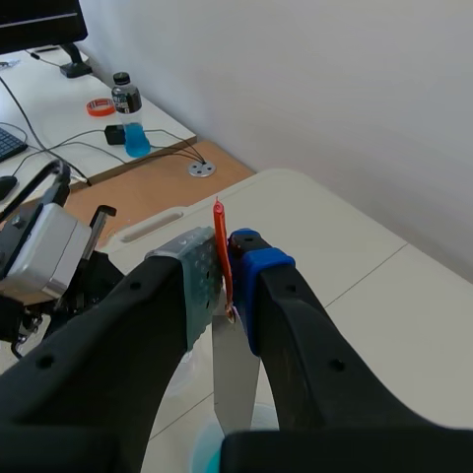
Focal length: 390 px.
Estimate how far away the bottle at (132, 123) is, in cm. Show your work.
True size ≈ 22.8 cm
Edge pixels: (120, 73), (141, 156)
Size in the image = √((141 − 120)² + (156 − 73)²) = 86 px
Depth = focal length × true size ÷ size in the image = 390 × 22.8 ÷ 86 = 103.4 cm
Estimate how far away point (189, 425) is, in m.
0.383
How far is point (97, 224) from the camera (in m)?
0.309
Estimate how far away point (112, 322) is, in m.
0.075
